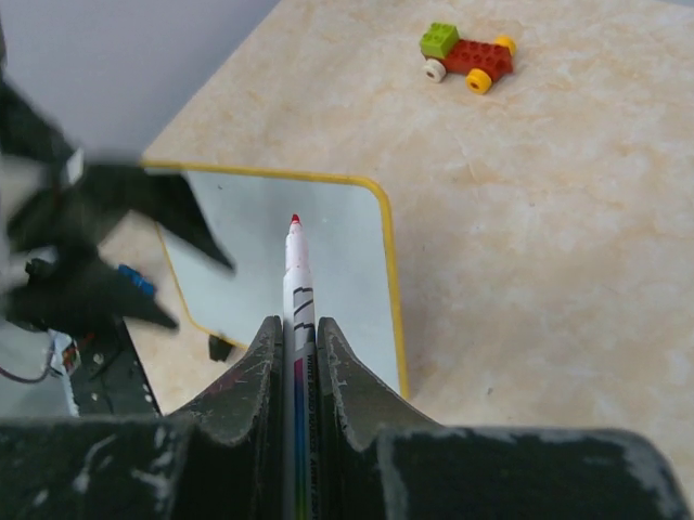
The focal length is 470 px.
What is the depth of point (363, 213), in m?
0.326
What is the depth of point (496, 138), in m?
0.497
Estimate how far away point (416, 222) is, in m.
0.504
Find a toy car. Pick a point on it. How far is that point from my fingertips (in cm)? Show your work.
Where the fingertips would meet: at (305, 328), depth ≈ 14.9 cm
Toy car: at (478, 60), depth ≈ 51.5 cm
Forward = object depth − fingertip depth = 51.5 − 14.9 = 36.6 cm
Right of the fingertips ≈ 18.1 cm
Down from the fingertips ≈ -24.5 cm
Distance = √(forward² + right² + down²) = √(36.6² + 18.1² + (-24.5)²) = 47.6 cm
